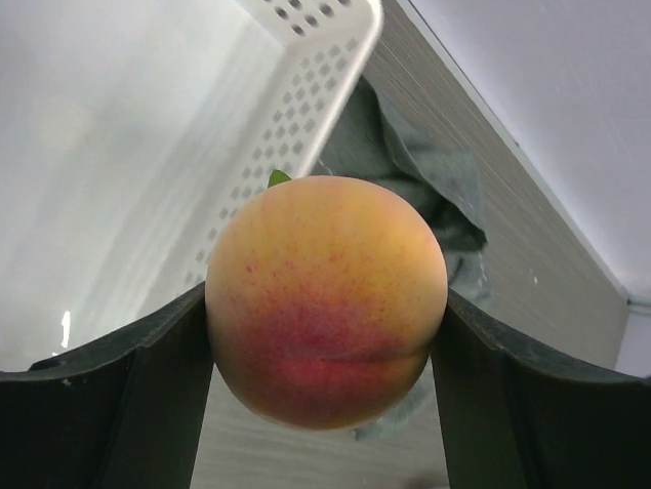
<question>Compute the depth of the point at (596, 410) in camera coordinates.</question>
<answer>About 53 millimetres.</answer>
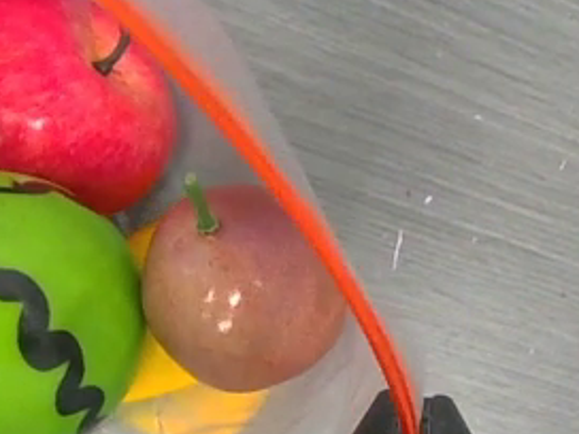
<question>Compute the depth of the point at (375, 258) in camera coordinates.</question>
<answer>About 351 millimetres.</answer>
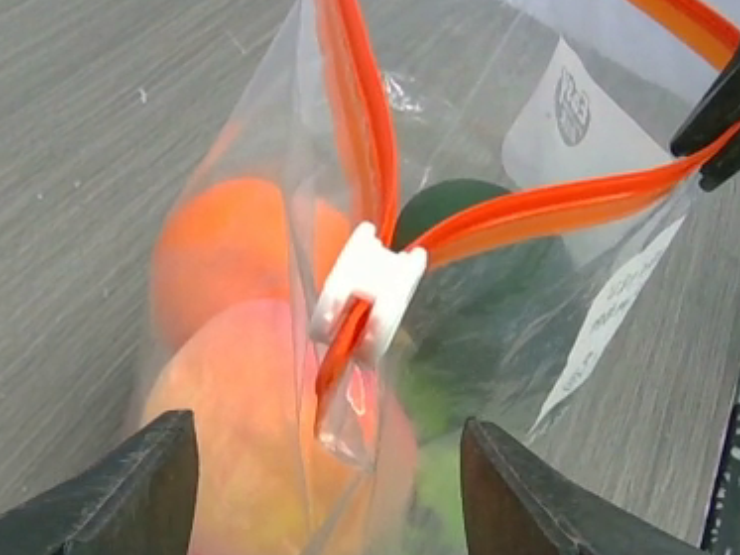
<question>Compute the depth of the point at (88, 274) in camera coordinates.</question>
<answer>About 380 millimetres.</answer>
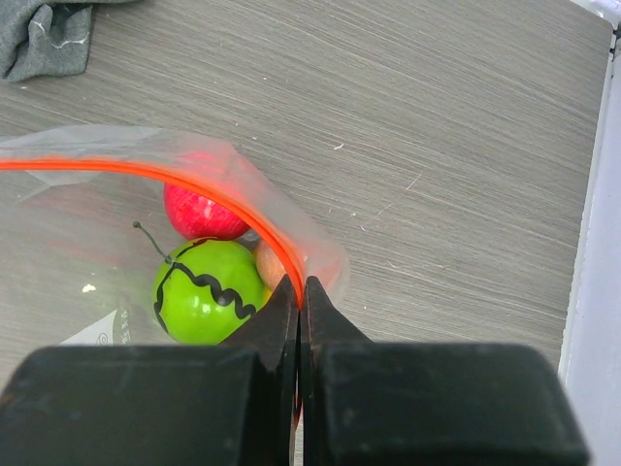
<question>Compute the depth of the point at (449, 172) in camera coordinates.</question>
<answer>About 430 millimetres.</answer>
